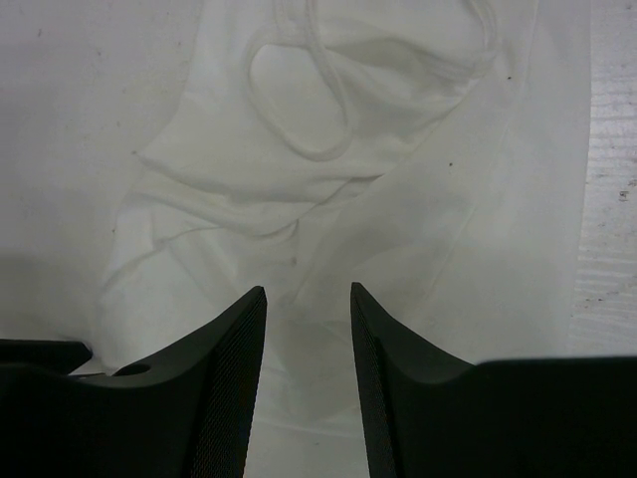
Find the distance between the spot at column 200, row 175 and the spot at column 193, row 79. Report lengths in cm.
=> 5.1 cm
need distance the spot at column 8, row 111 to the spot at column 338, row 260
Report lengths in cm.
=> 25.2 cm
I'm wondering how far the spot at column 413, row 294 is from the spot at column 271, row 136. Report lengths in cm.
=> 10.1 cm
whats closer to the camera the spot at column 193, row 79 or the spot at column 8, row 111
=> The spot at column 193, row 79
What distance is the spot at column 200, row 175 from the camera at (cm)?
=> 20.9 cm
Quick one: how much further out is the spot at column 72, row 205 than the spot at column 413, row 294 (cm)?
=> 7.3 cm
the camera and the spot at column 338, row 260 more than 10 cm apart? Yes or no?
=> Yes
